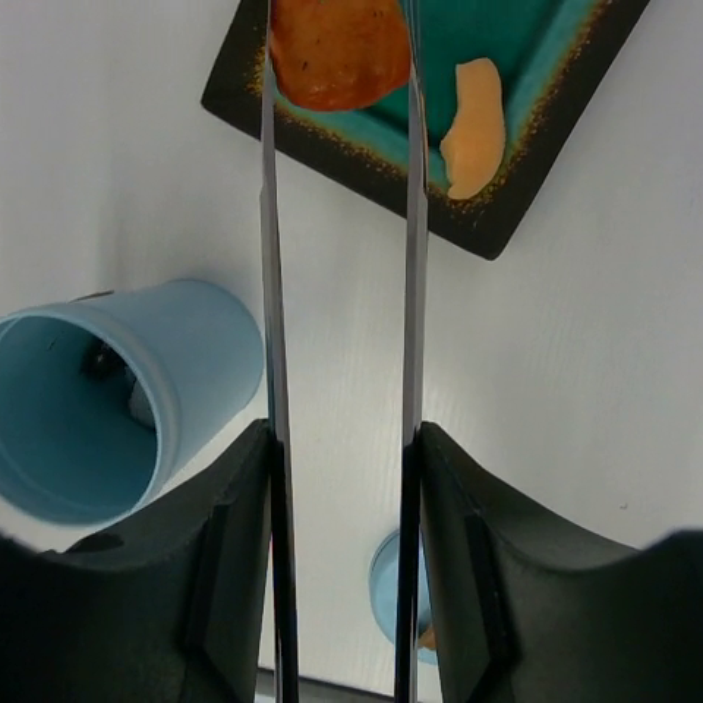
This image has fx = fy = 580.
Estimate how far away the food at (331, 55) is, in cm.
19.2
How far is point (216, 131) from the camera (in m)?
0.370
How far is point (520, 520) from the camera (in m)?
0.083
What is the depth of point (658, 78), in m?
0.329
